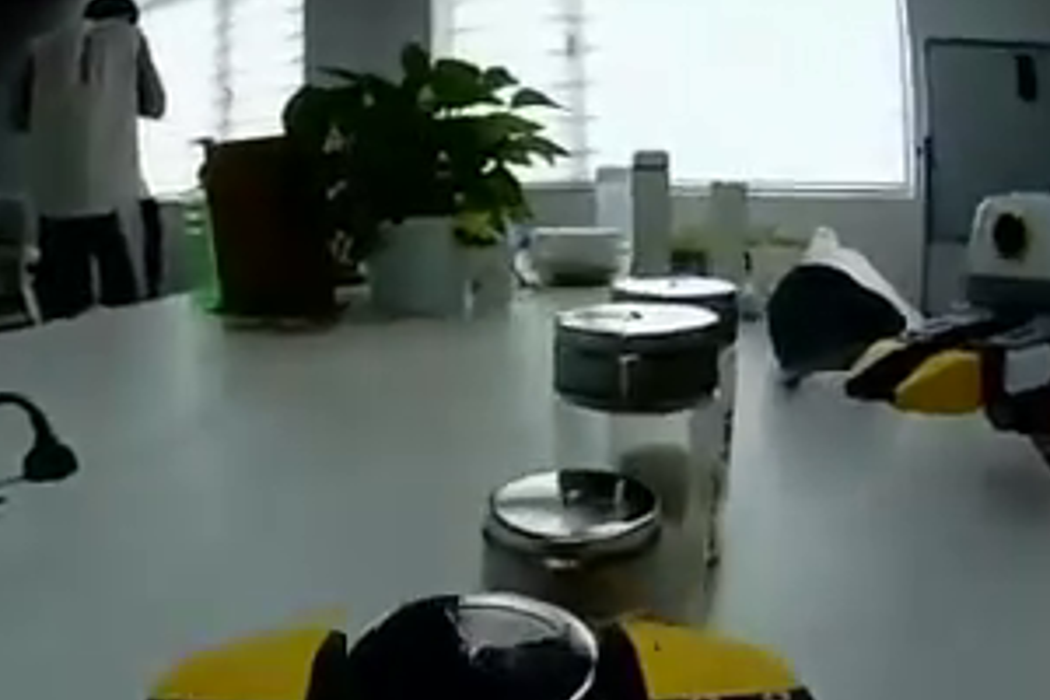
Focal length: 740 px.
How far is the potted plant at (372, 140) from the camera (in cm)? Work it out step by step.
Physical span ≈ 35.2 cm
Opposite edges: (300, 92), (506, 230)
Span in pixels = √((506 - 300)² + (230 - 92)²) = 248 px
Distance = focal length × physical span / span in pixels = 740 × 35.2 / 248 = 105.0 cm
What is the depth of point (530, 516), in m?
0.171
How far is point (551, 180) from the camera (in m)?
2.675
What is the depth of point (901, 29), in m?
2.022
